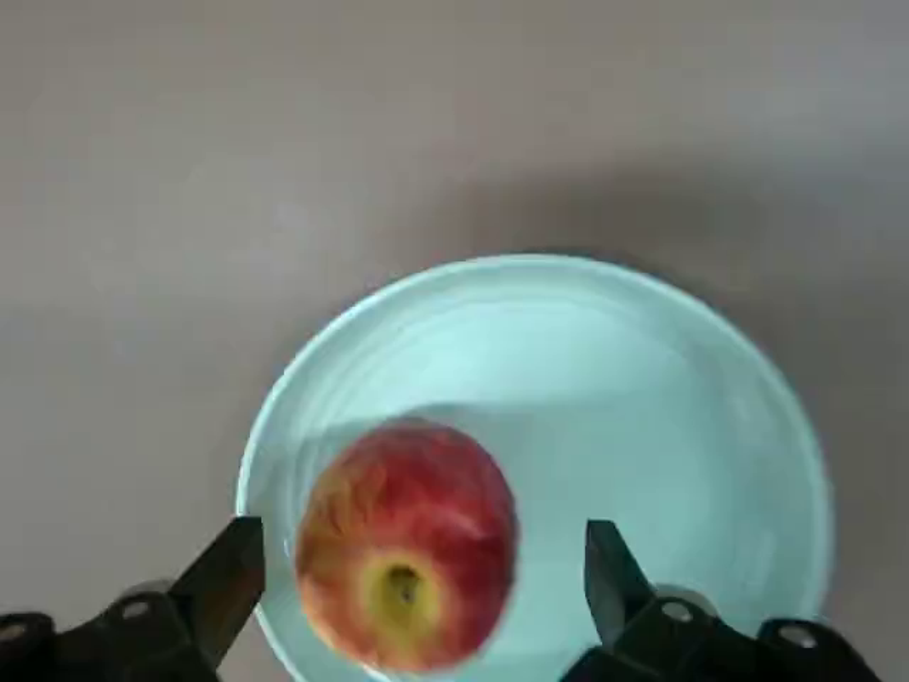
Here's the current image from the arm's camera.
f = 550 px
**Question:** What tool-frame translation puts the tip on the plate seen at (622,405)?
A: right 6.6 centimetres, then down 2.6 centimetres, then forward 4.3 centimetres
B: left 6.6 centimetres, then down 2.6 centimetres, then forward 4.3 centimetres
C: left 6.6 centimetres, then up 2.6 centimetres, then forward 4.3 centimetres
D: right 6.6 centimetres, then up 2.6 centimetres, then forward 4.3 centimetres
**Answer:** D

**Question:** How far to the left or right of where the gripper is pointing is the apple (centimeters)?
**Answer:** left 0.5 centimetres

